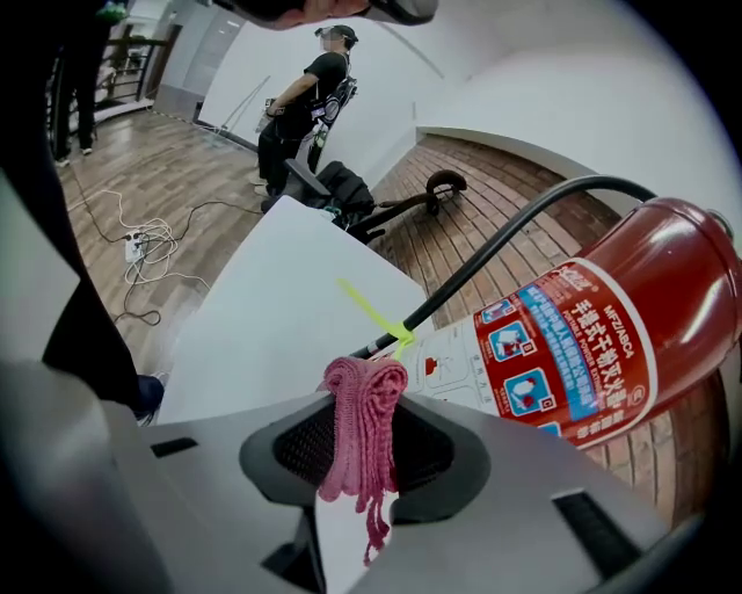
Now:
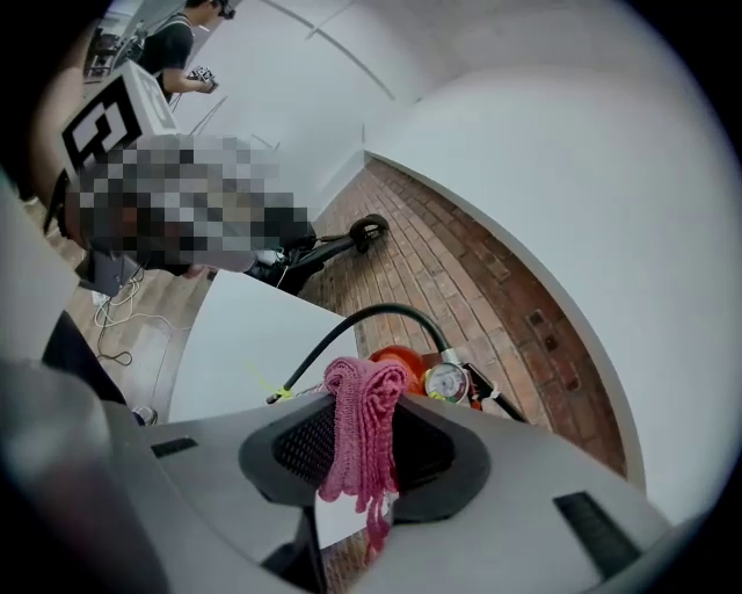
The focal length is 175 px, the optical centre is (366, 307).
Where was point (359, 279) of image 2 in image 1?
[428, 243]
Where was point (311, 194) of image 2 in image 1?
[363, 168]
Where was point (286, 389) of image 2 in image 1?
[411, 326]
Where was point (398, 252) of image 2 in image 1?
[477, 213]
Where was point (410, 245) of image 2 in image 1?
[493, 206]
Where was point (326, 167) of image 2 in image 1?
[376, 144]
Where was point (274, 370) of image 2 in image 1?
[350, 321]
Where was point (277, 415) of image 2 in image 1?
on the gripper
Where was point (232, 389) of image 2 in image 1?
[291, 337]
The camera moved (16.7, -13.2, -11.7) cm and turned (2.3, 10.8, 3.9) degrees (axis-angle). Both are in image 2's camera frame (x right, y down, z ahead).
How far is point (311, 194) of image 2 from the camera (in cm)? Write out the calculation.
In image 1: (363, 168)
Lens distortion: too large to triangulate
Estimated depth: about 204.6 cm
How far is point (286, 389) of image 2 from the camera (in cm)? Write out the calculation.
In image 1: (411, 326)
Lens distortion: too large to triangulate
Estimated depth: about 30.5 cm
